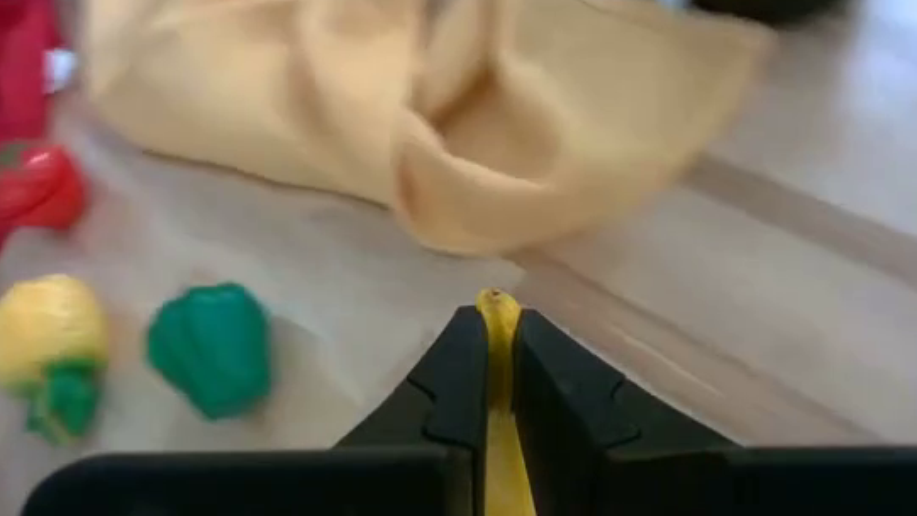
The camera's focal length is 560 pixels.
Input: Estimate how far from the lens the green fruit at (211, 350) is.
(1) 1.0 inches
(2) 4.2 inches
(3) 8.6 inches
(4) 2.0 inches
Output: (3)
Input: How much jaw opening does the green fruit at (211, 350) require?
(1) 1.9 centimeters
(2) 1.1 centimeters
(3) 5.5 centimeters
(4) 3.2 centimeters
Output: (3)
